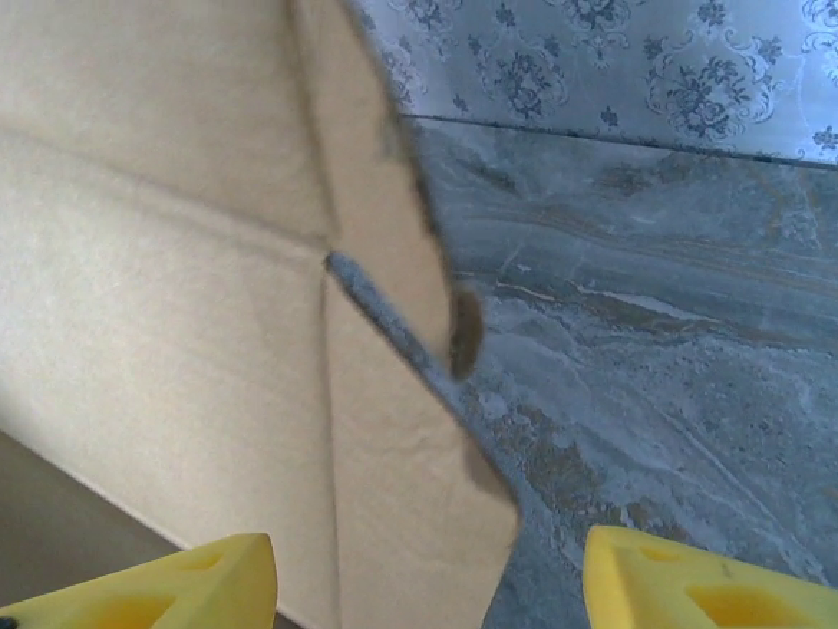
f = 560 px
Measured only along the gripper's pointing direction, how far away from the fingertips is the cardboard @ column 171, row 164?
Answer: 0.047 metres
Hey, is the hand aimed at the cardboard @ column 171, row 164 to within about 0.032 metres?
Answer: no
